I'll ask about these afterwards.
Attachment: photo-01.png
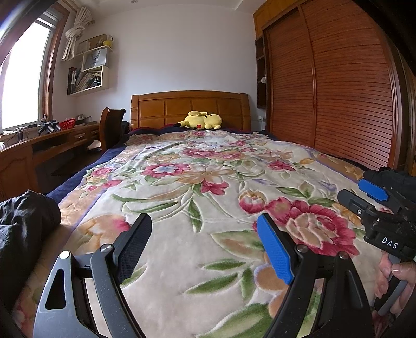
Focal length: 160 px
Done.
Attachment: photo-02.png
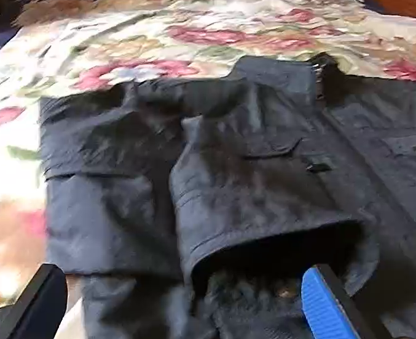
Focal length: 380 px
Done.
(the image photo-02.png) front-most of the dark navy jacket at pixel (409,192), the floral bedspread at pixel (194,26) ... The dark navy jacket.
